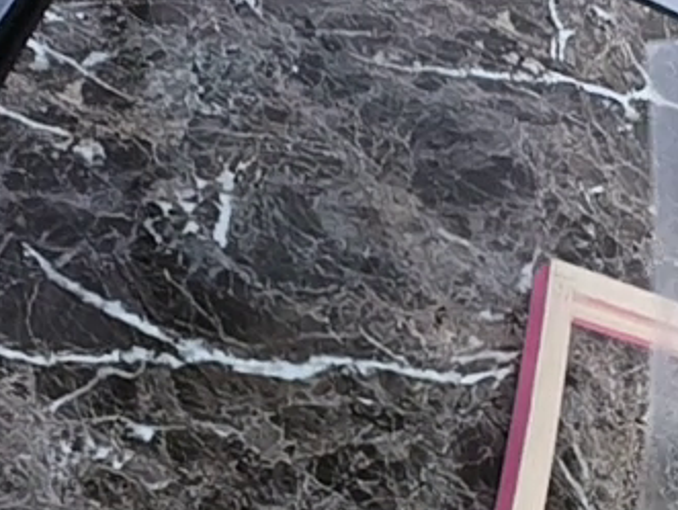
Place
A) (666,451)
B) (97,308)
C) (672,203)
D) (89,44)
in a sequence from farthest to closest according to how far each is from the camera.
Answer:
(672,203) → (89,44) → (666,451) → (97,308)

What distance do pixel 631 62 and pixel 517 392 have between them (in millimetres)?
238

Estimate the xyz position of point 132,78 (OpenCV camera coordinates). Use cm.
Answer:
(-10.4, -8.9, 33.8)

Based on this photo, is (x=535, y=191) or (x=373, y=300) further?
(x=535, y=191)

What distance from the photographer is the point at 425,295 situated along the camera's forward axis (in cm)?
32.0

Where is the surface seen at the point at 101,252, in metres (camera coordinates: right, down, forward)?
(-0.105, -0.001, 0.299)

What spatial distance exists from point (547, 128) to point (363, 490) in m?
0.220

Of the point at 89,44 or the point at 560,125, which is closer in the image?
the point at 89,44

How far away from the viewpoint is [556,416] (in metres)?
0.300

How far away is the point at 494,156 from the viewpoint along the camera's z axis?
1.181ft

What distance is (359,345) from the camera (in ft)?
1.002

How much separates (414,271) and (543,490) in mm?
116

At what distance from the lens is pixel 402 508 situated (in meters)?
0.280

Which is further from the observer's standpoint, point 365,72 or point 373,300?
point 365,72

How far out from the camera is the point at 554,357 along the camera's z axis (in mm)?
310

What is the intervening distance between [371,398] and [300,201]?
3.82 inches

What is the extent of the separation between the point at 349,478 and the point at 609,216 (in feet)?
0.647

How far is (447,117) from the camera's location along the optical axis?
36.4 cm

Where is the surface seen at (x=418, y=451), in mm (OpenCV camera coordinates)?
(34, 84, 291)

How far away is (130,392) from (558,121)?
0.267 meters

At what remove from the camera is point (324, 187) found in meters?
0.333

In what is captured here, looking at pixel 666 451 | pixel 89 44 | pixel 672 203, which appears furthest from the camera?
pixel 672 203

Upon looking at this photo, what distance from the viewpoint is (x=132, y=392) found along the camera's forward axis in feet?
0.913
